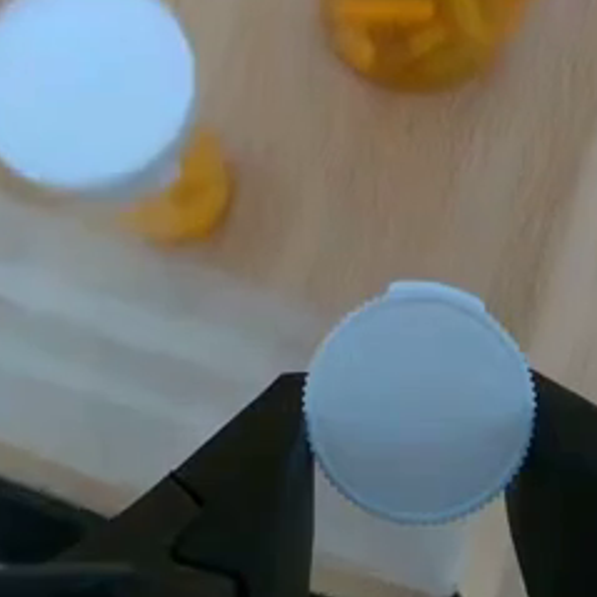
Suppose the planner flips the frame vertically. Which side, left or right, holds the white cap at 415,388?
right
To tow the white cap at 415,388 closer to the centre of the photo, which side of it should the rope be tied to, right or left?
left
